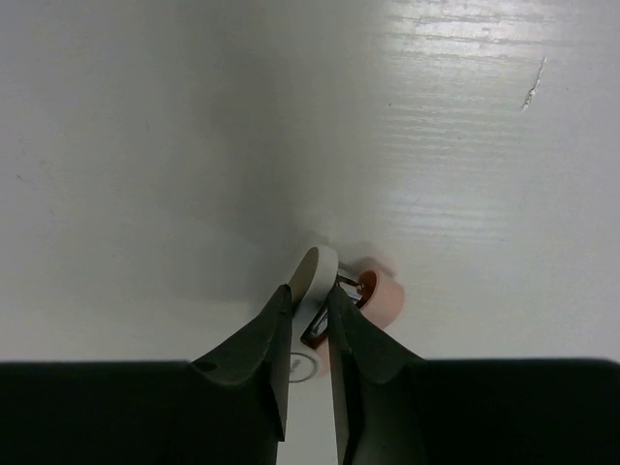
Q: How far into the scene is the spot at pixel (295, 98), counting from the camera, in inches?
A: 5.0 in.
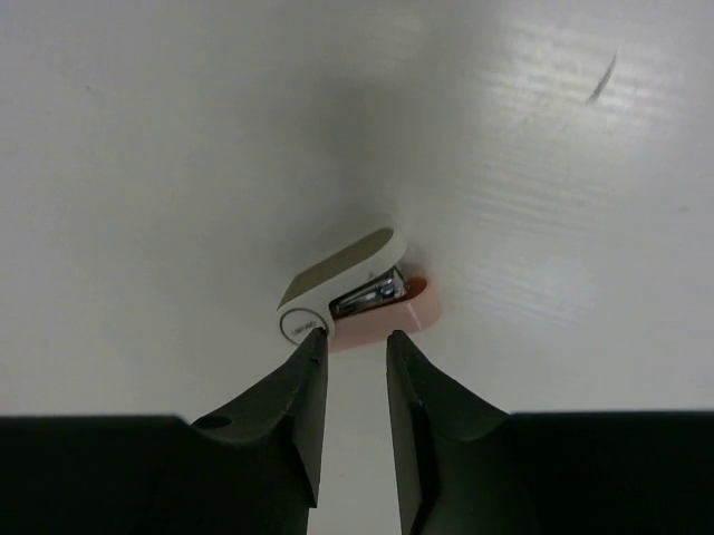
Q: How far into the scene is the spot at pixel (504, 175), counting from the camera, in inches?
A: 6.5 in.
